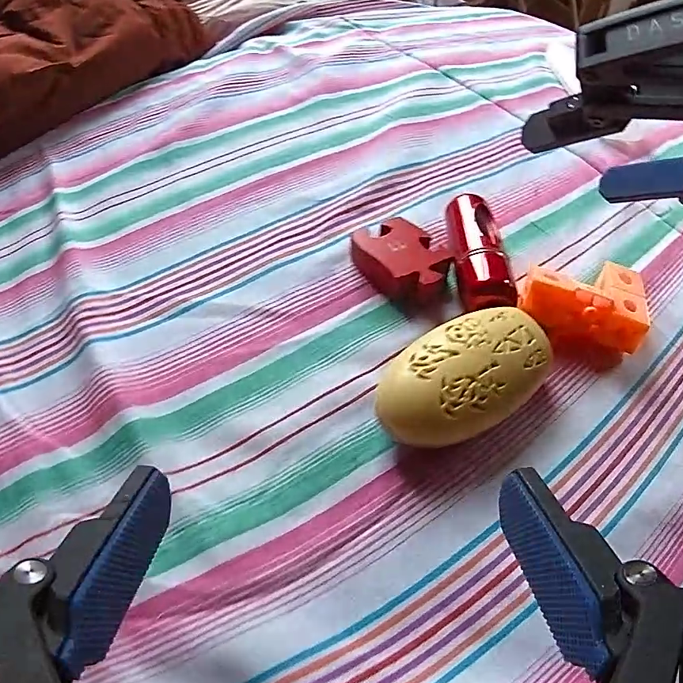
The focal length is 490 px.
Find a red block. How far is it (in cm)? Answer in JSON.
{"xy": [400, 265], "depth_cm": 21.3}
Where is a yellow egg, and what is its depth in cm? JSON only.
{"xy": [479, 365], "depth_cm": 16.5}
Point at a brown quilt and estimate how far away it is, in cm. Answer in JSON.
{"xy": [84, 18], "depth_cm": 33.2}
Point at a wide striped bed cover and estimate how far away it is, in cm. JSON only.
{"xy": [146, 286], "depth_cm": 22.3}
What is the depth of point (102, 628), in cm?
7.0
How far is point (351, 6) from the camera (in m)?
0.48
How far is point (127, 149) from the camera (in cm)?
29.7
